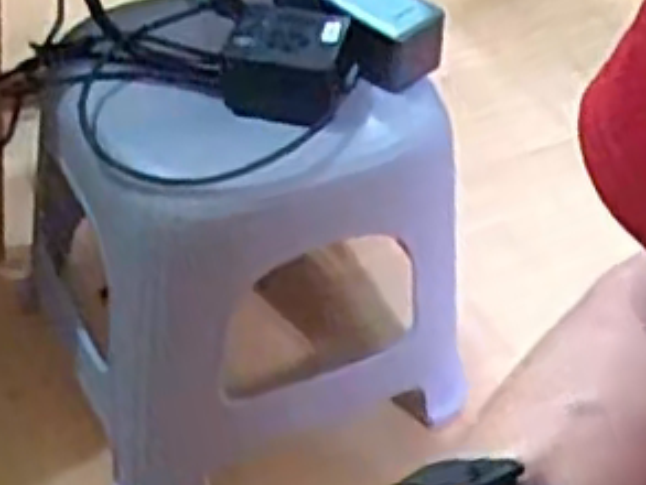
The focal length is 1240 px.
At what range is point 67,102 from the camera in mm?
890

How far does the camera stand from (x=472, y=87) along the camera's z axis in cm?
140.9

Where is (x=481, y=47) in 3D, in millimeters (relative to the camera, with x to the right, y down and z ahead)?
(185, -228, 1436)

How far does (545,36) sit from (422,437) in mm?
640

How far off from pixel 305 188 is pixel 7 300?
475 mm

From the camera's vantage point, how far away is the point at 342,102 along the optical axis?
86.2 cm

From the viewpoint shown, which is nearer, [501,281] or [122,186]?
[122,186]

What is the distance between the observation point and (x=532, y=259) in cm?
131.1

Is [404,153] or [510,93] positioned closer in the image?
[404,153]

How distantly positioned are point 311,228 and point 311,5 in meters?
0.16

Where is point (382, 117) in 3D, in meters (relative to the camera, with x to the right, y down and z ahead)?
(0.042, -0.087, 0.867)

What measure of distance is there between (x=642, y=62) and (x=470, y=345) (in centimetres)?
87.7

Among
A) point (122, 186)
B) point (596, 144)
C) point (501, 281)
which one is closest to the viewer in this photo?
point (596, 144)

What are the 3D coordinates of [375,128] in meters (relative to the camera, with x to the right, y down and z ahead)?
(0.037, -0.079, 0.862)

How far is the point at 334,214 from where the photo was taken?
0.87 m

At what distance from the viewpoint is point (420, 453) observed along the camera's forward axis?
1.05 metres

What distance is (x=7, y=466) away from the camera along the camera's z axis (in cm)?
127.8

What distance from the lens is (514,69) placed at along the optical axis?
1454 mm

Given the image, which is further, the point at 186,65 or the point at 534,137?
the point at 534,137

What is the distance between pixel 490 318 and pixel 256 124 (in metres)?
0.46

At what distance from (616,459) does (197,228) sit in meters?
0.55

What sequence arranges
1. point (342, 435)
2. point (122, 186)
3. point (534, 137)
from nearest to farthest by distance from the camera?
1. point (122, 186)
2. point (342, 435)
3. point (534, 137)

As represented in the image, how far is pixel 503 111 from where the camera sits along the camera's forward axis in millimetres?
1417
